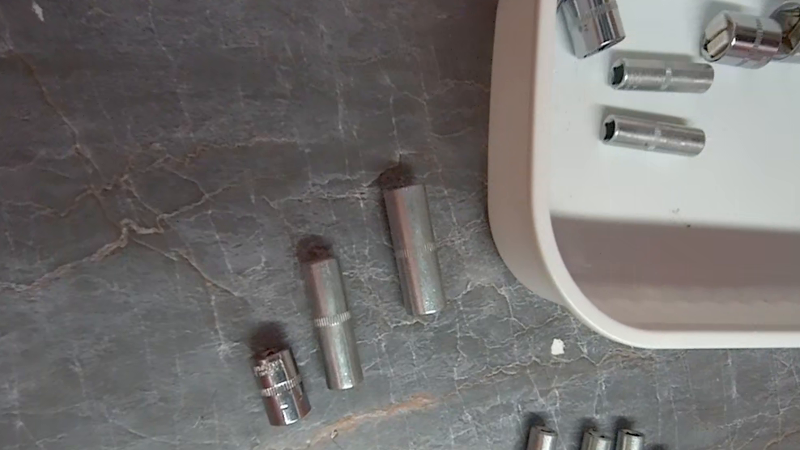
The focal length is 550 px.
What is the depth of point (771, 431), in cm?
28.5
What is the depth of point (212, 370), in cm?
21.0
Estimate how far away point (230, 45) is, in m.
0.202
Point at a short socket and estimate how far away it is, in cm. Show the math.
Pixel: (281, 384)
Edge pixels: (268, 348), (292, 423)
Apparent size = √((292 - 268)² + (423 - 348)²) = 79 px
Real size ≈ 2.8 cm
Distance = focal length · real size / apparent size = 550 · 2.8 / 79 = 19.5 cm
